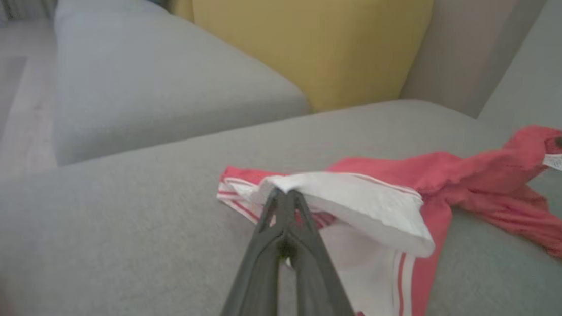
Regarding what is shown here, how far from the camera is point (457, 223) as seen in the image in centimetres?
27.1

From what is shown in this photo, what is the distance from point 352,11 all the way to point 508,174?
482mm

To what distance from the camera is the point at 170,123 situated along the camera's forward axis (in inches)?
19.12

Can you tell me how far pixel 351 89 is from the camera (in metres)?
0.668

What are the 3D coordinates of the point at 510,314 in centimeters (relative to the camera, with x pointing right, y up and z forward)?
(20.5, -13.9, 19.9)

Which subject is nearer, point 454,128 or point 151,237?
point 151,237

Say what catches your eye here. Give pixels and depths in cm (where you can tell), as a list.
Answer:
- garment (356, 202)
- yellow pillow (315, 35): 66.7 cm

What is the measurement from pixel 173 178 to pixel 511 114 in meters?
1.023

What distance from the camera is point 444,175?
24.1 centimetres

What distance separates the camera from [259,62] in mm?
857

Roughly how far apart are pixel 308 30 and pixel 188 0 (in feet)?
3.276

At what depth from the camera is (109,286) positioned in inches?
6.98

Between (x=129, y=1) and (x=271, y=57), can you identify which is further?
(x=129, y=1)

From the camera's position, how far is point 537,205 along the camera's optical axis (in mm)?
278

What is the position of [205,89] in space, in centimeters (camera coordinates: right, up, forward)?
(-16.6, 15.1, 55.8)

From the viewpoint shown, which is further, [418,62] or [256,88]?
[418,62]

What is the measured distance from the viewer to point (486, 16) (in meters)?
0.607

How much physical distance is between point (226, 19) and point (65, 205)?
1.025 meters
